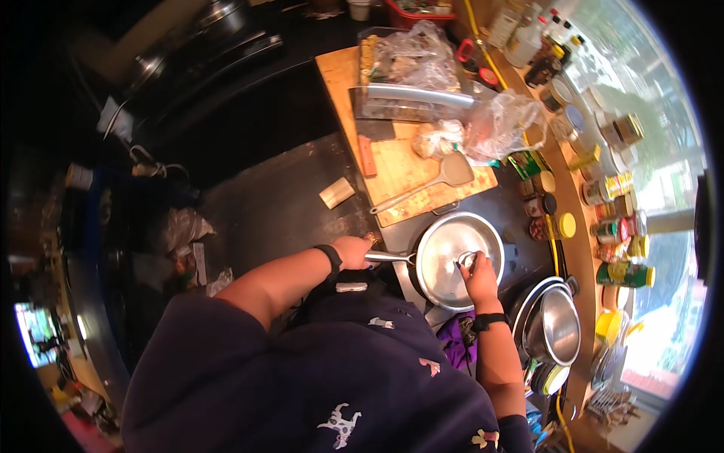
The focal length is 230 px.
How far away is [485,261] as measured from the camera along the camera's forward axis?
474 mm

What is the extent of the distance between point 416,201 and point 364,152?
0.194m

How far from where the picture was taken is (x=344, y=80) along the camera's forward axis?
2.110 feet

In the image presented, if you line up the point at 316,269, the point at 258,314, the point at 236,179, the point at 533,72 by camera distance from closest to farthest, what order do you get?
the point at 258,314 → the point at 316,269 → the point at 533,72 → the point at 236,179

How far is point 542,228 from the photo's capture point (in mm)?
568

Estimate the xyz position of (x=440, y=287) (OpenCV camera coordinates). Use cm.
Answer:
(23.2, 16.4, 61.4)

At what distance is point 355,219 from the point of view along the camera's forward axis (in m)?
1.358

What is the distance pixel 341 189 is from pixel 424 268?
803mm

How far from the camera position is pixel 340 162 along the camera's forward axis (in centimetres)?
136.5

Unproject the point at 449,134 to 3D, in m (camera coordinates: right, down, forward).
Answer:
(0.237, -0.246, 0.536)

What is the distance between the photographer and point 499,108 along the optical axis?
47.9cm

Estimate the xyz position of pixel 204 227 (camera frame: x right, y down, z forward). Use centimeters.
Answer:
(-102.6, -1.2, 129.8)

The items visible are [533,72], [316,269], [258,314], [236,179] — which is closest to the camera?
[258,314]

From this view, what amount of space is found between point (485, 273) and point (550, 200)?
0.361 metres

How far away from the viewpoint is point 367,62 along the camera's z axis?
562 mm

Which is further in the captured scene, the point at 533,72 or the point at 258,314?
the point at 533,72

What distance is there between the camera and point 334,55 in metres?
0.644

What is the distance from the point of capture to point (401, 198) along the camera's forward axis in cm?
61.7

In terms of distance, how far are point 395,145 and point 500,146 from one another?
308 mm

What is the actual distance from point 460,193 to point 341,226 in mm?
823

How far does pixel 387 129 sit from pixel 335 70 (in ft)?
0.956

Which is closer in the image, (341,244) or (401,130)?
(341,244)
